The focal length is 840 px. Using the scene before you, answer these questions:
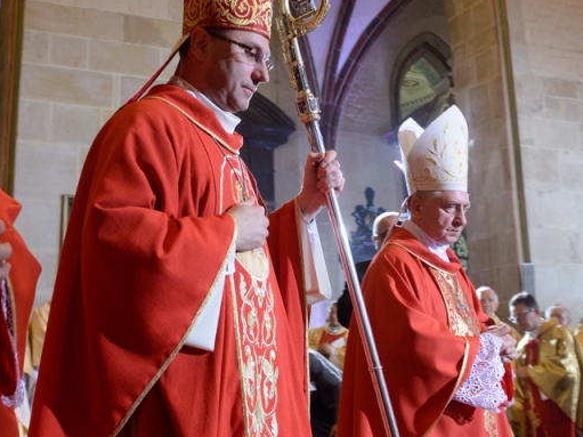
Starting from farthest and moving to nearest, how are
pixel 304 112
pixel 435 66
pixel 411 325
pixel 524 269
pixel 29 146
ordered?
pixel 435 66, pixel 524 269, pixel 29 146, pixel 411 325, pixel 304 112

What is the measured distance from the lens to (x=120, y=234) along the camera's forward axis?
1.71 metres

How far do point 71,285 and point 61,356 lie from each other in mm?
160

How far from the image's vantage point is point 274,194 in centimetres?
1411

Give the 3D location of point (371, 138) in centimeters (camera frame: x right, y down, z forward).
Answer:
(152, -154, 1634)

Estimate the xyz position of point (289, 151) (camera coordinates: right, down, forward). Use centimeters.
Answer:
(-5, -116, 1454)

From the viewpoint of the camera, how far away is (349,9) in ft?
48.4

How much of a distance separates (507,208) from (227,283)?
6.32 meters

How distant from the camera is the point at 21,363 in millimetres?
1504

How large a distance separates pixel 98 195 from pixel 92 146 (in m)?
0.34

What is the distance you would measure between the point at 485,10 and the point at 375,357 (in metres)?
6.68

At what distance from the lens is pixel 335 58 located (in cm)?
1539

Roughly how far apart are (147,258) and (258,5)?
890 millimetres

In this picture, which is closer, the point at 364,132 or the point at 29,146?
the point at 29,146

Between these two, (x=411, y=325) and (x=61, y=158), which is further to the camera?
(x=61, y=158)

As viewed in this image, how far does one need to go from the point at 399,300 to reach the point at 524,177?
493 centimetres

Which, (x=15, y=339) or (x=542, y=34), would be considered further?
(x=542, y=34)

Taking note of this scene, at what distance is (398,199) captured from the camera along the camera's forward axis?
1626cm

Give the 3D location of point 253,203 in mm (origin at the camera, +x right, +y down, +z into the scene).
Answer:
(-91, -36, 2011)

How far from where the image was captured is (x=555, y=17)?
8.53 metres

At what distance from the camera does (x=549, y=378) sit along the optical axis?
5.82 meters

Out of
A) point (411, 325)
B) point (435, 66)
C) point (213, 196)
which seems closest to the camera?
point (213, 196)

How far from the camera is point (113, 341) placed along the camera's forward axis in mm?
1689
